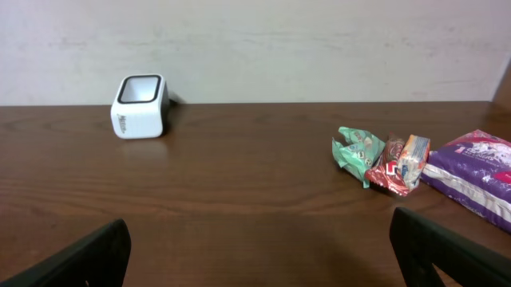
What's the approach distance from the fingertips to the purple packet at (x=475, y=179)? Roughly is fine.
about 18 centimetres
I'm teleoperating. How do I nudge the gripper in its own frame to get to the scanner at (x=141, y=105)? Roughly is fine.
20 centimetres left / 6 centimetres down / 36 centimetres forward
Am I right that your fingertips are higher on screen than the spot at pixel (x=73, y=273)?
yes
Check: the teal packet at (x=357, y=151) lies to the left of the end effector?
no
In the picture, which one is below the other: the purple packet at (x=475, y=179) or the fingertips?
the fingertips
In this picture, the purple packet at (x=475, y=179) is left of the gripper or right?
right
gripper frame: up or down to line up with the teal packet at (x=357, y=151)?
down
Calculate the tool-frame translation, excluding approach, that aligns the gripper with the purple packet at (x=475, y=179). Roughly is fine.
26 centimetres right / 9 centimetres down
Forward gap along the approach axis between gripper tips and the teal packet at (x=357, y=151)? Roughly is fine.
about 25 centimetres
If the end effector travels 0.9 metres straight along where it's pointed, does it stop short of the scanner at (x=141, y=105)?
no
